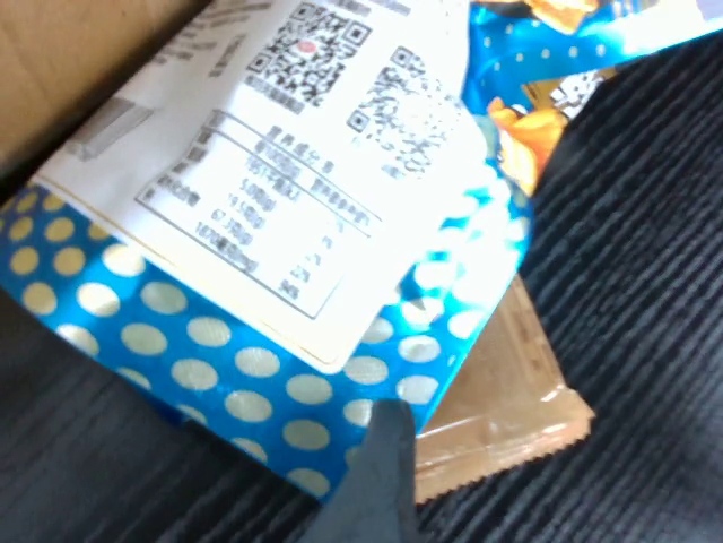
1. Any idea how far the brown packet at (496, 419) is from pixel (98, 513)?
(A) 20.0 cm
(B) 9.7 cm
B
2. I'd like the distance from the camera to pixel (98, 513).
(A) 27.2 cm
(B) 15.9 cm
B
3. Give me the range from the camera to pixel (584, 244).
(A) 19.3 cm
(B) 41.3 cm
A
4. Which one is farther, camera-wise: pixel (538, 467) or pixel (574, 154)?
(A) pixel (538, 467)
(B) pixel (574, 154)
B
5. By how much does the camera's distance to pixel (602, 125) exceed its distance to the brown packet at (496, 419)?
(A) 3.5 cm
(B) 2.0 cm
A
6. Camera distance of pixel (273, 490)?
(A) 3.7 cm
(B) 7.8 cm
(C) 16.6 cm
C
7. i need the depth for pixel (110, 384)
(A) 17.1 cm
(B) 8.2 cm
A
